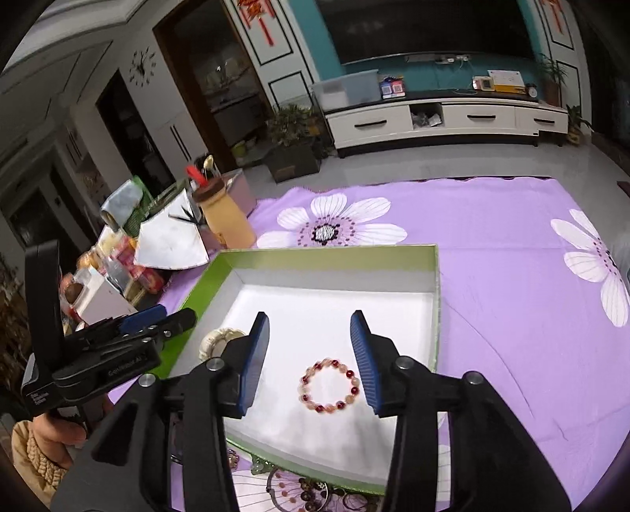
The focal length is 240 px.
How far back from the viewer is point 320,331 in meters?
0.264

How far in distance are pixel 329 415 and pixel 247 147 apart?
3.506 meters

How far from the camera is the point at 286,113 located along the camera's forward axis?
1.677 m

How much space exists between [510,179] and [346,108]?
143.8 centimetres

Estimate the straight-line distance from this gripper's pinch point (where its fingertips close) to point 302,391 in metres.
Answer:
0.131

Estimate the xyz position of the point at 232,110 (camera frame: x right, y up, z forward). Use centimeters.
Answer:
(-107.6, 198.9, 277.0)

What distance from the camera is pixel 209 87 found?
3.037 m

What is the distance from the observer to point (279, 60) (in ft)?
4.894

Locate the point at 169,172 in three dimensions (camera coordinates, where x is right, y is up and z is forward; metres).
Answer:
(-1.876, 1.106, 2.686)

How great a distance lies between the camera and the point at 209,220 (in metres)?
0.399

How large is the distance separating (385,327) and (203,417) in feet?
0.712

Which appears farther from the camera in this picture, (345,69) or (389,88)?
(345,69)

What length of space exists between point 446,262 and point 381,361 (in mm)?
240

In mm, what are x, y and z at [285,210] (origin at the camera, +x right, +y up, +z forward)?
(-53, 93, 495)

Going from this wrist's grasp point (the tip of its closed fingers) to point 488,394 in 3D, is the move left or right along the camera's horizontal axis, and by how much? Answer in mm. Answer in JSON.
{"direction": "right", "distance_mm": 58}

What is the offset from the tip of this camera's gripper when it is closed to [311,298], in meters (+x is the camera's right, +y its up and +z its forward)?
(-0.001, -0.017, 0.172)

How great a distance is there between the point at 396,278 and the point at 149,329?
0.236 m

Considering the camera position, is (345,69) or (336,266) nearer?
(336,266)

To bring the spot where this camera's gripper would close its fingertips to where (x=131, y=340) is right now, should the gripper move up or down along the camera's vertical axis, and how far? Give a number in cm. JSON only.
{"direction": "down", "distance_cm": 1.9}

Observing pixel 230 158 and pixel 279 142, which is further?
pixel 230 158

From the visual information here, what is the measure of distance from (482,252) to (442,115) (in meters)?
1.573

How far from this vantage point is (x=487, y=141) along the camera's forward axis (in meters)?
1.277

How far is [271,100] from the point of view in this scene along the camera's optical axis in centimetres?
177.8

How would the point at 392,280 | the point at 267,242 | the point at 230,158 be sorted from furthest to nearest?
the point at 230,158
the point at 267,242
the point at 392,280

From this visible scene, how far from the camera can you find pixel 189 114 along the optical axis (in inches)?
79.49

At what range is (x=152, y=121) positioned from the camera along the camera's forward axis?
2117 mm

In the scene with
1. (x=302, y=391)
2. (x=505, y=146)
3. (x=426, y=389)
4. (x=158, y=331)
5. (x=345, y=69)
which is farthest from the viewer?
(x=345, y=69)
